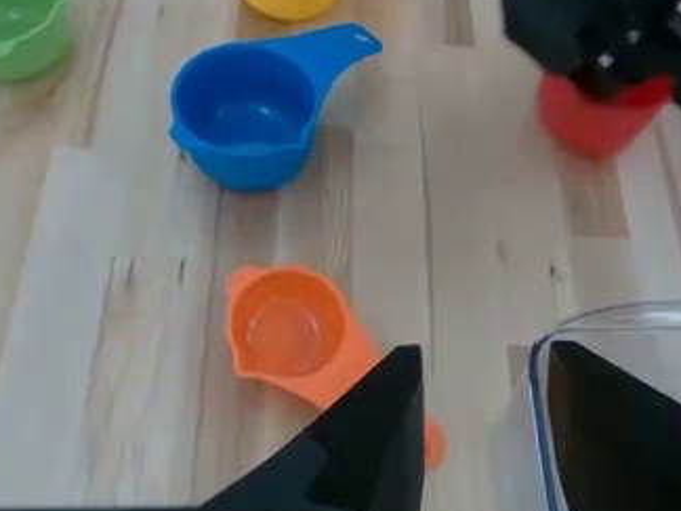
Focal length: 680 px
Turn the image upside down: which of the dark blue measuring cup at (255, 83) or the orange cup at (301, 345) would now appear lower?
=> the dark blue measuring cup
Suppose the robot wants the red cup at (595, 125) to leave its view as fast as possible. Should it rotate the camera right or left?
=> left
After a left-right flip of the image, is the red cup at (595, 125) to the right or left of the orange cup at (301, 345)?
=> left
